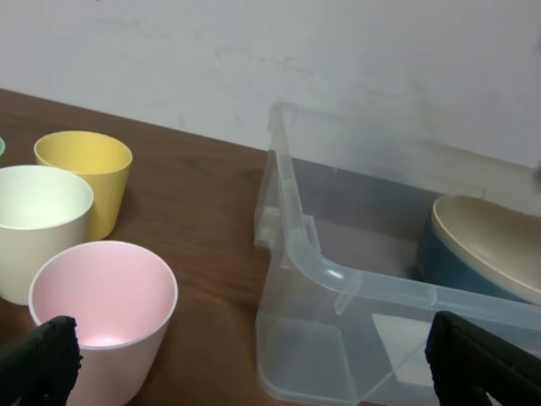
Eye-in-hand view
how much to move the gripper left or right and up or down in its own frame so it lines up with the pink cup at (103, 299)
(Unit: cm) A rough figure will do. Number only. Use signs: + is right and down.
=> -9, 9
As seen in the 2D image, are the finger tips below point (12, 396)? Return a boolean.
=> false
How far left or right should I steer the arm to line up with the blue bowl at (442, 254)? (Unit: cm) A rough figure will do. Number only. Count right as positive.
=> 19
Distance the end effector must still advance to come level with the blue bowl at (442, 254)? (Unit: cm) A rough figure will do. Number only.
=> 23
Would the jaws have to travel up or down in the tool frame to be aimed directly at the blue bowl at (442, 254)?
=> down
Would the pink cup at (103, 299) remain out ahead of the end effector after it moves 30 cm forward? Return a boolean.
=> false
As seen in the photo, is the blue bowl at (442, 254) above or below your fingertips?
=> above
